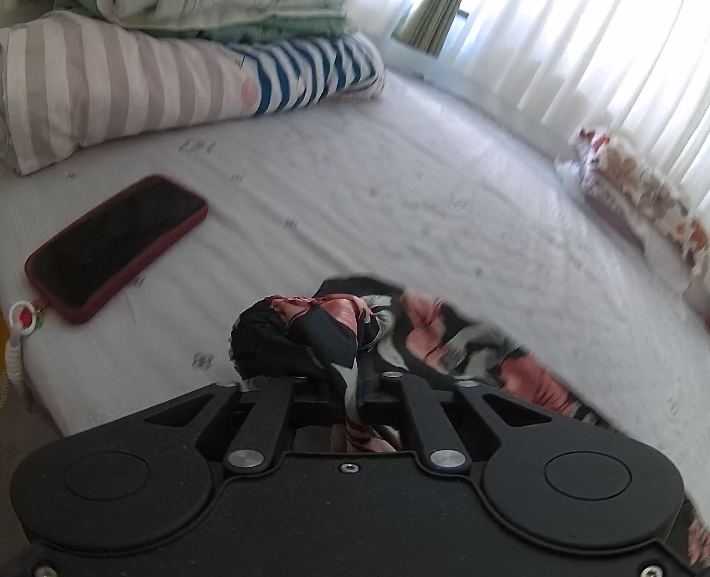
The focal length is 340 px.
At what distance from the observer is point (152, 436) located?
0.200 ft

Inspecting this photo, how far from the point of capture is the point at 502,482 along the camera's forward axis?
0.052 m

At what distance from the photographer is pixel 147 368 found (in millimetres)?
182

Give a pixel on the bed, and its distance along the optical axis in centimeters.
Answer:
(397,206), 43.8 centimeters

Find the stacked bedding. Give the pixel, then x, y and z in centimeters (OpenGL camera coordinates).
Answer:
(174, 77), at (-20.9, 24.3, -30.9)

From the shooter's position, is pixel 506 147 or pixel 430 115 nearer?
pixel 430 115

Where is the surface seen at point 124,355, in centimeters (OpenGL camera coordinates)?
(-14.3, -4.3, -17.9)

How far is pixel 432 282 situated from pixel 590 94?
5.228ft

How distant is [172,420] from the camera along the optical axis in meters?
0.075

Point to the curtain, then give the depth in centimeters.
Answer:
[605, 54], 100.9 centimeters

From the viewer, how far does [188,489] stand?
0.048 metres

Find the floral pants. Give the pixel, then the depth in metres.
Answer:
[447, 335], 0.285 metres

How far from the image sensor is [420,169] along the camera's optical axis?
0.568 m

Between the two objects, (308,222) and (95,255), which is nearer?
(95,255)

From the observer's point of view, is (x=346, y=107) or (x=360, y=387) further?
(x=346, y=107)

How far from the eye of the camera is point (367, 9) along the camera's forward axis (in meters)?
1.065

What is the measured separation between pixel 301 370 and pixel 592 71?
182.3cm

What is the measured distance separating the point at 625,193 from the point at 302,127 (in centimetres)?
114.5

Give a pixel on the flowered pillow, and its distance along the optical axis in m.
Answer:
(641,200), 0.910 m

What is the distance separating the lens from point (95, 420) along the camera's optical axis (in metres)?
0.145

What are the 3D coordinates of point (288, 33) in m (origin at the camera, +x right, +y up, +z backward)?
(-0.120, 0.462, -0.500)

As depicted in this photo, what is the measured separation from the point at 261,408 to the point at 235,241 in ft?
0.748
